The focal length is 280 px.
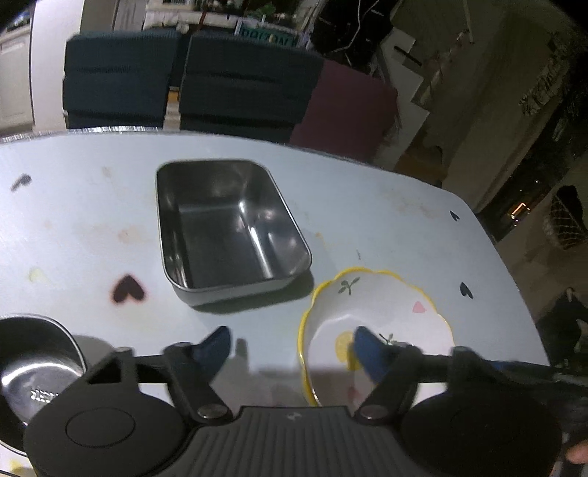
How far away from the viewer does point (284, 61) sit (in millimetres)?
575

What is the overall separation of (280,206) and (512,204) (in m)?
2.561

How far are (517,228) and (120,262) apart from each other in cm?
249.1

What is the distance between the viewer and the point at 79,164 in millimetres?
227

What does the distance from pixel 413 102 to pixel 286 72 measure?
5.153 feet

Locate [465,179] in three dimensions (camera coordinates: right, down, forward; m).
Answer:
(1.629, -0.842, 2.138)

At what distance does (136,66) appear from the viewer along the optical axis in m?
0.442

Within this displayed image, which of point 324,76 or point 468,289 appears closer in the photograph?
point 468,289

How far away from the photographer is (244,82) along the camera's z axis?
59.6 centimetres

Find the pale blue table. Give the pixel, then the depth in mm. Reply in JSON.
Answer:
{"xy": [368, 213], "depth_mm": 335}

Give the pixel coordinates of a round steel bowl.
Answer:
(33, 367)

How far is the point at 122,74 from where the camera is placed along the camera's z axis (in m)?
0.449

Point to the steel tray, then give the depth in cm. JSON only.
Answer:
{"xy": [228, 228], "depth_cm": 24.5}

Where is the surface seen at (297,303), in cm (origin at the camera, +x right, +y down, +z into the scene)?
(0.3, 2.9, 22.2)

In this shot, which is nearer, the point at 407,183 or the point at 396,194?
the point at 396,194

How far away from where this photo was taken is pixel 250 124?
71.9 cm

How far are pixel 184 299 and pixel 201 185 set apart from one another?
4.54 inches

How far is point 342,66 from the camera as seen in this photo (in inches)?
48.98

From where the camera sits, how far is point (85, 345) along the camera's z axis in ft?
0.467

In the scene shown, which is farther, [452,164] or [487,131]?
[452,164]
